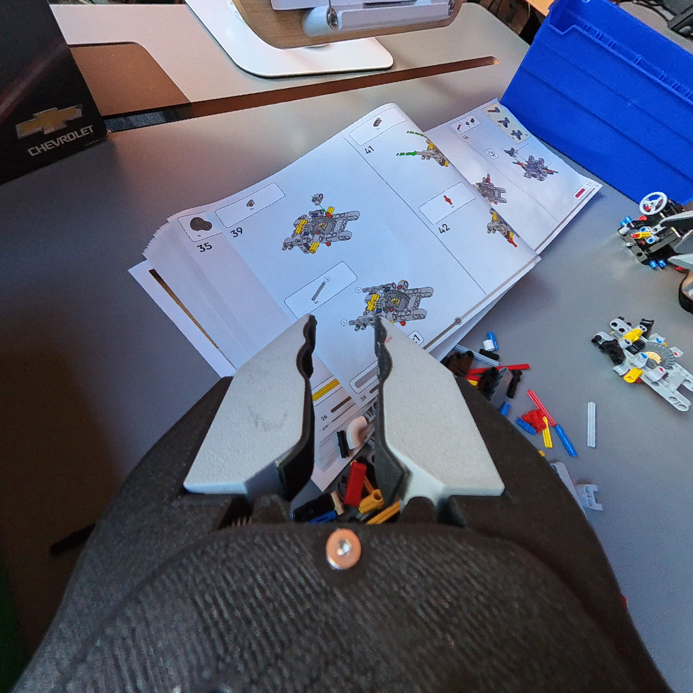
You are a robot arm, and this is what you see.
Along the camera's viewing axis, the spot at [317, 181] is 239 millimeters out.
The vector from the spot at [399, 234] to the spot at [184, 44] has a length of 317 millimeters.
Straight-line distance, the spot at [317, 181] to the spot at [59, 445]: 241 millimeters.
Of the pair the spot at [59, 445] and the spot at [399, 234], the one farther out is the spot at [399, 234].
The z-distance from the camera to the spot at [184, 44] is 302 millimeters.
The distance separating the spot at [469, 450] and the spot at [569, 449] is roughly 213 millimeters.
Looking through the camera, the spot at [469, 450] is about 71 millimeters away.
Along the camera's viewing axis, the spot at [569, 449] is 222 millimeters out.
